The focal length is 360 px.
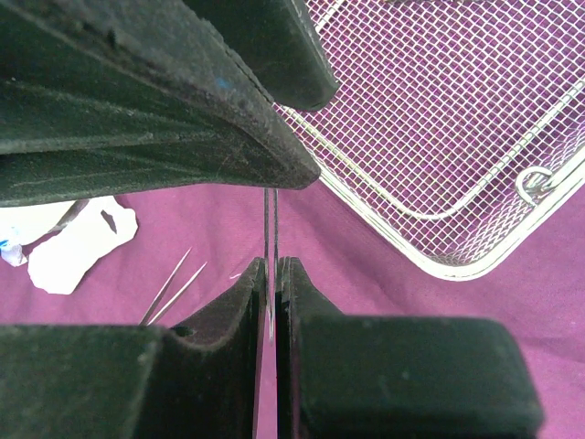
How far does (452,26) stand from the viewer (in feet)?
0.760

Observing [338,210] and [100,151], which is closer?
[100,151]

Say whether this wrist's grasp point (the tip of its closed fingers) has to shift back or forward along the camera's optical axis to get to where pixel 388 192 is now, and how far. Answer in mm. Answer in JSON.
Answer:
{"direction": "forward", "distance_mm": 92}

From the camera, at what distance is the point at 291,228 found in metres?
0.261

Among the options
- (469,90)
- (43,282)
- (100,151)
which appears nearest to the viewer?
(100,151)

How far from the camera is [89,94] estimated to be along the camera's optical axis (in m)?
0.062

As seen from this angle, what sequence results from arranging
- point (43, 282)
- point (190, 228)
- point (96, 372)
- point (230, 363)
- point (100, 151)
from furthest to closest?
point (43, 282) → point (190, 228) → point (100, 151) → point (230, 363) → point (96, 372)

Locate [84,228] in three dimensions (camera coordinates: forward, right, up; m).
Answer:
(0.295, -0.172, -0.004)

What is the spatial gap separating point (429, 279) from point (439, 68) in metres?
0.140

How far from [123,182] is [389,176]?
19.3 cm

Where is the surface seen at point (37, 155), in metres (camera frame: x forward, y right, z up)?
(0.077, -0.055, 0.015)

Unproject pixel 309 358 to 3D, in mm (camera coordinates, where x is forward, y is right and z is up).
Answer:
(38, 2, -14)

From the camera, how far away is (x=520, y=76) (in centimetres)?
22.5

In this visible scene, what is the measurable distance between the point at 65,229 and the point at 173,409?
0.316 metres

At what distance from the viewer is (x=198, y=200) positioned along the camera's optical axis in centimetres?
28.0

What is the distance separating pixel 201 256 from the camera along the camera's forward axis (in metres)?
0.280

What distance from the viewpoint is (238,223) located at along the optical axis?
27.1cm

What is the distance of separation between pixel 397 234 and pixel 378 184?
0.236 ft

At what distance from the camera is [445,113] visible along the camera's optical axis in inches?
9.13

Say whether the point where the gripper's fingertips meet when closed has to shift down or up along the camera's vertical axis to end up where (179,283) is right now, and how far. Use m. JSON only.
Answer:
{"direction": "down", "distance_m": 0.031}

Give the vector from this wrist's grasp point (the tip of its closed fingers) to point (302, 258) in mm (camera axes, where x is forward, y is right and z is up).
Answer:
(111, 15, -9)

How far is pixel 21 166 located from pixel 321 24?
0.233 metres

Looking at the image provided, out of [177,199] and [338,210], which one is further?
[177,199]

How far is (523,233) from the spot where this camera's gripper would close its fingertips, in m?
0.115

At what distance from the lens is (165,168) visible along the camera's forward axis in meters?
0.088

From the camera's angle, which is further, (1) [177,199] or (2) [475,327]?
(1) [177,199]

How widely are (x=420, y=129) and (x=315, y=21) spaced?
0.352 feet
